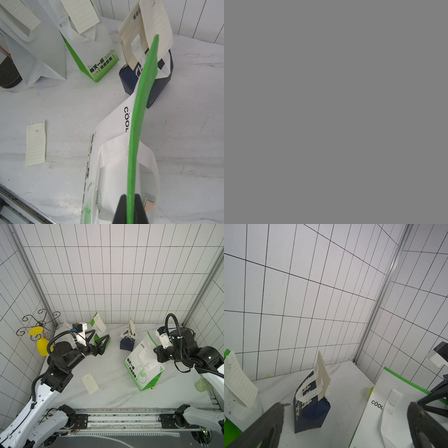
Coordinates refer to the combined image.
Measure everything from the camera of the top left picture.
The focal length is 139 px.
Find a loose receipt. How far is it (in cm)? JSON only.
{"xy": [35, 143], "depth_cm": 46.1}
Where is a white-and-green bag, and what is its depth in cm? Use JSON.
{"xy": [136, 120], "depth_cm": 7.8}
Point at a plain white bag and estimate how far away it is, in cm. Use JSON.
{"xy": [37, 53], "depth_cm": 41.7}
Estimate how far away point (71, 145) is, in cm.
44.5
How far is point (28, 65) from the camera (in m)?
0.449
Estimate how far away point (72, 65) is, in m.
0.540
